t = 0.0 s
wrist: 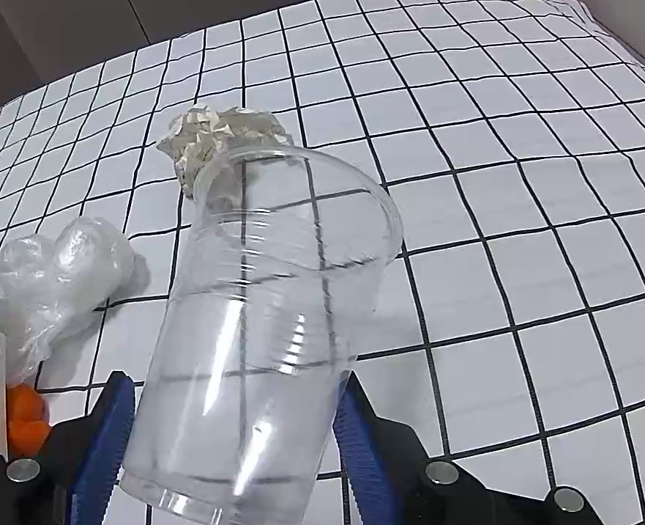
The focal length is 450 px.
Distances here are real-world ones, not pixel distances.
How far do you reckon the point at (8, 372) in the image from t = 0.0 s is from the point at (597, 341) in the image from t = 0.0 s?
27.1 centimetres.
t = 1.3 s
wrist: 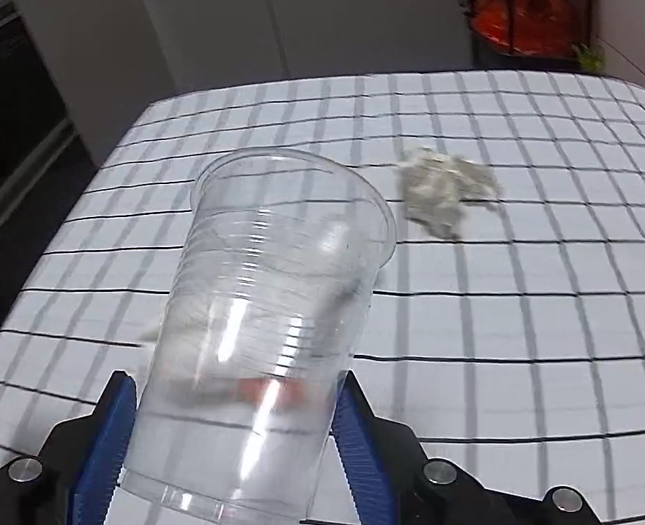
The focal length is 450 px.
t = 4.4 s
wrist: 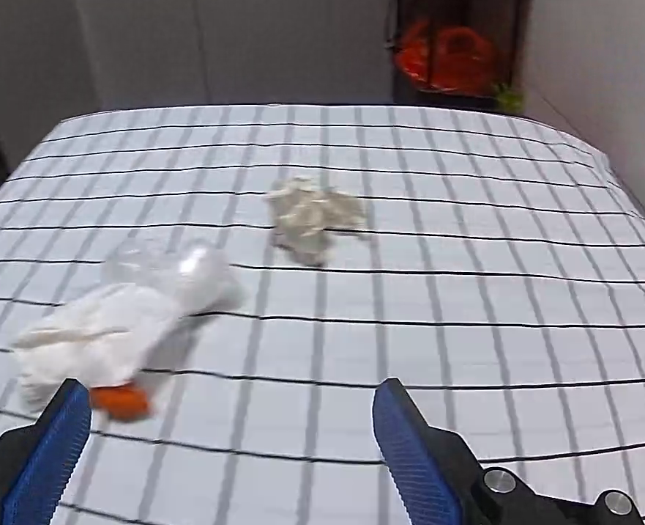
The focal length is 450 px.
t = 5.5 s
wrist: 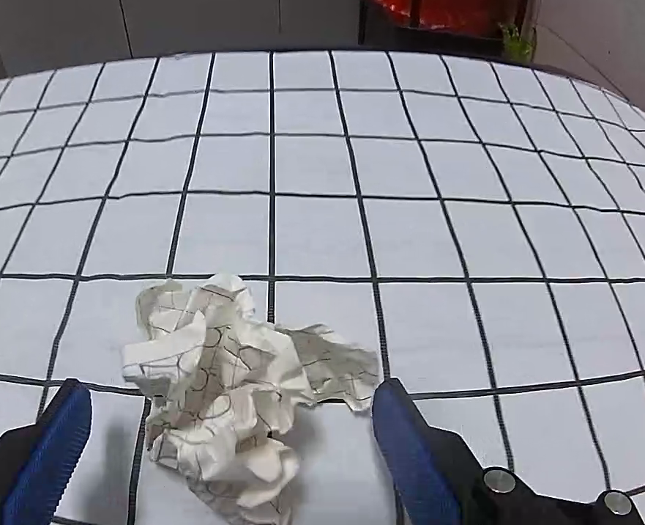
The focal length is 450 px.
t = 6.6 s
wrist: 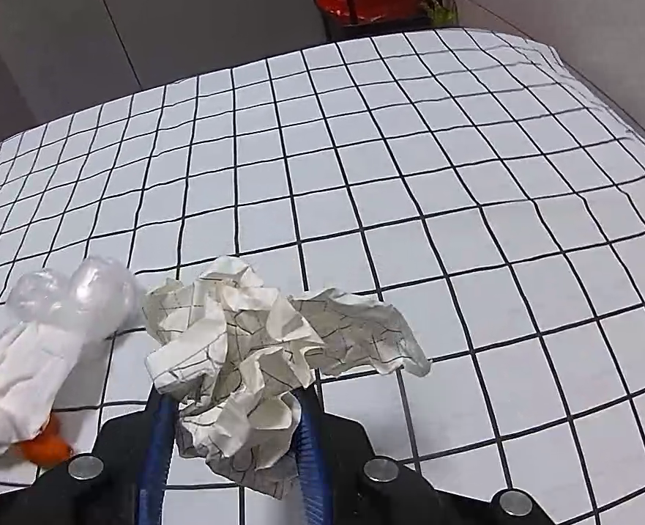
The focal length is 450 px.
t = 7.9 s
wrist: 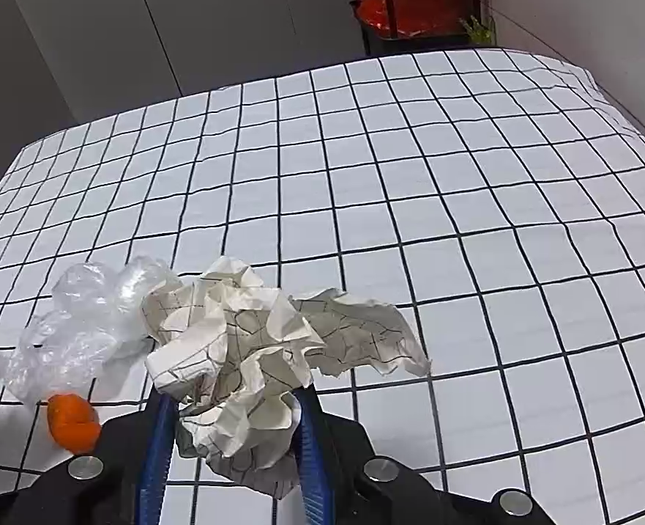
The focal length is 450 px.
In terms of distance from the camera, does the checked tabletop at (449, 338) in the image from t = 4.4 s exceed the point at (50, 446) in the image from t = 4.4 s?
Yes.
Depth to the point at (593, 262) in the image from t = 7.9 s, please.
25.3 centimetres.
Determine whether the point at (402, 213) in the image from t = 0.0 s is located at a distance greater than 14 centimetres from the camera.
Yes.
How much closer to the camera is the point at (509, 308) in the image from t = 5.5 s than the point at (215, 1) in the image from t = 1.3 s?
89.5 centimetres.
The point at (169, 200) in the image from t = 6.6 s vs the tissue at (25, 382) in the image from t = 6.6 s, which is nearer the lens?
The tissue at (25, 382) in the image from t = 6.6 s.
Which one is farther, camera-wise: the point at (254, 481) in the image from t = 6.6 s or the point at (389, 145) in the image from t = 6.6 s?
The point at (389, 145) in the image from t = 6.6 s.
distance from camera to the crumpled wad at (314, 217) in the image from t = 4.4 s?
31.2 centimetres.
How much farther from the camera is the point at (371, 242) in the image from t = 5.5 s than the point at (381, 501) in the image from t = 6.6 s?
11.3 centimetres.
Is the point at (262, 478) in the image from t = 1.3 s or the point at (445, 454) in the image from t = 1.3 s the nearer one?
The point at (262, 478) in the image from t = 1.3 s.
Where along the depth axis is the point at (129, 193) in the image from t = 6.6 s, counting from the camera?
33.8 centimetres.
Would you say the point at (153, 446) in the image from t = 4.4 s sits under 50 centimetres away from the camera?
Yes.
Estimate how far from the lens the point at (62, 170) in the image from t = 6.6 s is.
39.0 centimetres.
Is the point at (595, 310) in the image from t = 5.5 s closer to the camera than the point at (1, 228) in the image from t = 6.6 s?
Yes.
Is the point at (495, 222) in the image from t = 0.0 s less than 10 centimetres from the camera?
No.
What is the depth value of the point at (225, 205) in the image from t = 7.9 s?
34.0 centimetres.
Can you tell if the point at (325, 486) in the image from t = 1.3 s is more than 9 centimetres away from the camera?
Yes.
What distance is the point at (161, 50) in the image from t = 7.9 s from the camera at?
107.5 centimetres.
